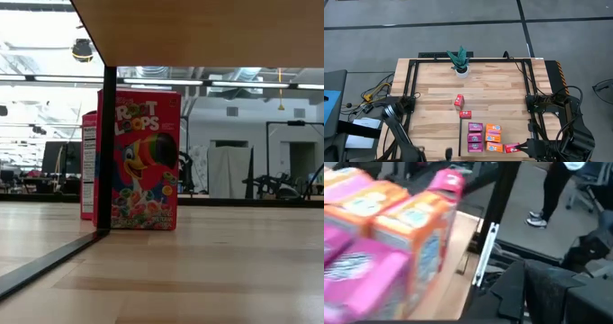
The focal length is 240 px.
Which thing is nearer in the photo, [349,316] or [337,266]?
[349,316]

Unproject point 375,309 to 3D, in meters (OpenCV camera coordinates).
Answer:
(-0.058, 0.042, 0.165)

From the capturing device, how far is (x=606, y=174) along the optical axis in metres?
2.641

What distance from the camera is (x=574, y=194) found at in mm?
3004

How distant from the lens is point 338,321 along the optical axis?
15.0cm

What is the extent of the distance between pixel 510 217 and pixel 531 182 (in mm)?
1187

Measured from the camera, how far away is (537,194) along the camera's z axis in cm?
310.0

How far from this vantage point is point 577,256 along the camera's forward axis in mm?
624

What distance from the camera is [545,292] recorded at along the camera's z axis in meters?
0.070

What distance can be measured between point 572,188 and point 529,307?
3.343m

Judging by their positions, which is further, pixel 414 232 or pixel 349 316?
pixel 414 232

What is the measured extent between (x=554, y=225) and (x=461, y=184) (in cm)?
248.1

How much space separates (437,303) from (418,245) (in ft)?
0.389

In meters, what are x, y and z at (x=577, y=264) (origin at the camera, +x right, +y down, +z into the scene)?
(0.297, 0.060, 0.632)

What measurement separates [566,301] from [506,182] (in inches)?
19.66

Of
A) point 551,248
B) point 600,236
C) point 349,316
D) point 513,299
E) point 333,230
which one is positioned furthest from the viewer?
point 551,248

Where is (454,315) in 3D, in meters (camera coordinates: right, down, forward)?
(-0.025, 0.134, 0.465)

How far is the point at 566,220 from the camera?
2.756 metres

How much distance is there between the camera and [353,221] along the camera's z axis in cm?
21.1

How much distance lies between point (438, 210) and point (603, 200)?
9.892ft

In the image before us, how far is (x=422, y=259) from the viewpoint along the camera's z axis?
0.253m

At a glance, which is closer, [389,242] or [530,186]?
[389,242]

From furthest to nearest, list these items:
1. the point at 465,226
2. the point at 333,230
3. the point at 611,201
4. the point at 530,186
1. the point at 530,186
2. the point at 611,201
3. the point at 465,226
4. the point at 333,230
